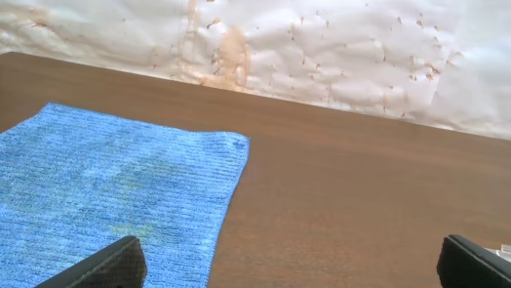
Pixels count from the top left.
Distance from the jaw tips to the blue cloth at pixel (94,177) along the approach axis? Approx. 8.2 in.
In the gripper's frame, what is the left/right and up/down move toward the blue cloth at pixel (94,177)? Go 8.8 in to the left and 4.7 in down.
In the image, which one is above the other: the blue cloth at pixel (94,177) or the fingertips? In the image, the blue cloth at pixel (94,177) is above the fingertips.
